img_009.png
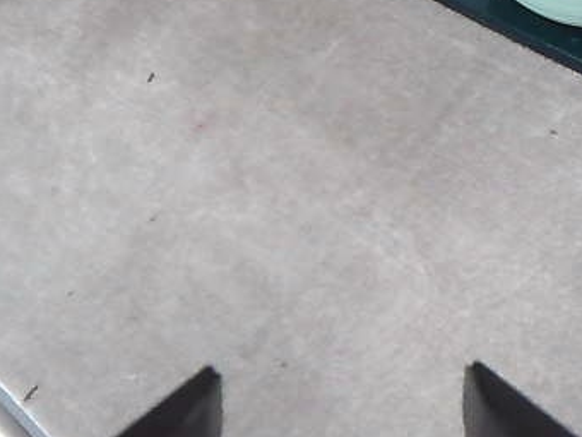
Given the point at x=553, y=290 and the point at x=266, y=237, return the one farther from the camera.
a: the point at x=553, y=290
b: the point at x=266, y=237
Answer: b
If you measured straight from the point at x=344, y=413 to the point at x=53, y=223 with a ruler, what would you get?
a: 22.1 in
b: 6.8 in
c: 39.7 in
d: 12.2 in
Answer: b
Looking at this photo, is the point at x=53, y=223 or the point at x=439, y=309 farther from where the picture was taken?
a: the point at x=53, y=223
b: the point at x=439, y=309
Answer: a
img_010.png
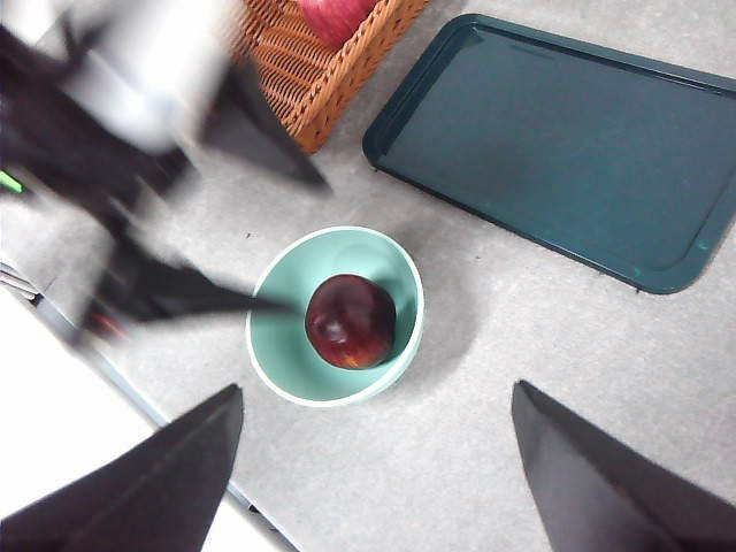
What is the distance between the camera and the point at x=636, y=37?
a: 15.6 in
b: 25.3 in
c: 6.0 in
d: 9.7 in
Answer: a
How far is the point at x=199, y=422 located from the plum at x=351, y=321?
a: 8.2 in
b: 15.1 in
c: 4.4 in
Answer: a
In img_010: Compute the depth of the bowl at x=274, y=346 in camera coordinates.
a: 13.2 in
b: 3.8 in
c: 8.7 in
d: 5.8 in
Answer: a
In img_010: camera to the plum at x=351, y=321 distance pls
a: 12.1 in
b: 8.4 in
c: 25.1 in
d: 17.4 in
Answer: a
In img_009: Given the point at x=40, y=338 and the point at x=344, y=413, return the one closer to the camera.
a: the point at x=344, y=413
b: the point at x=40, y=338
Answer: a
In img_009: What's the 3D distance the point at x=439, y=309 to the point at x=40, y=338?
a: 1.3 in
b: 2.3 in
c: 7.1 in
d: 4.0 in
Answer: c
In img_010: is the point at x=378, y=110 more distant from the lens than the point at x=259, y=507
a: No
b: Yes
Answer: b
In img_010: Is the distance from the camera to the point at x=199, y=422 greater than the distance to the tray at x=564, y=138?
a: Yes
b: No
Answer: b
